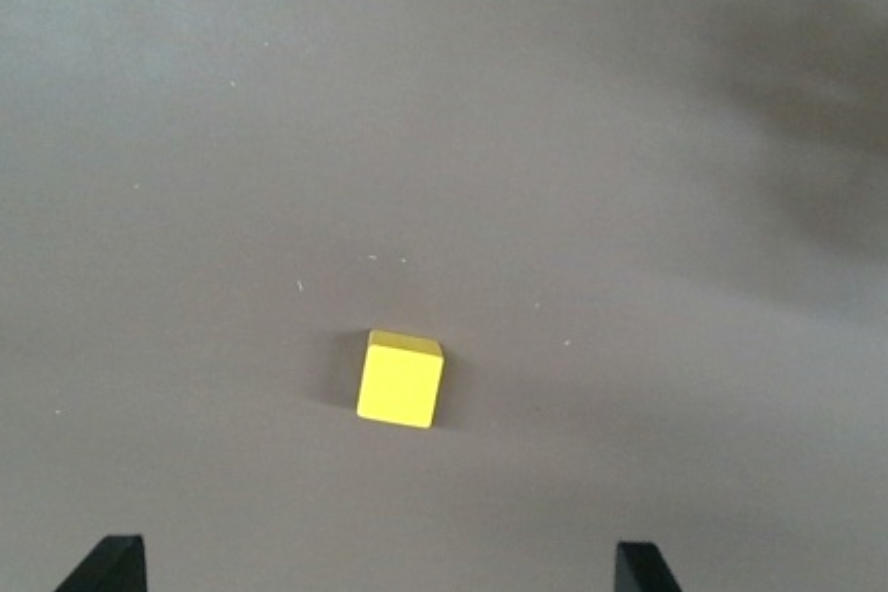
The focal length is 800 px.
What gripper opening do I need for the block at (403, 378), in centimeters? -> 5.1 cm
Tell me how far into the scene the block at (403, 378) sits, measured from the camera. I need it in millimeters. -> 524 mm
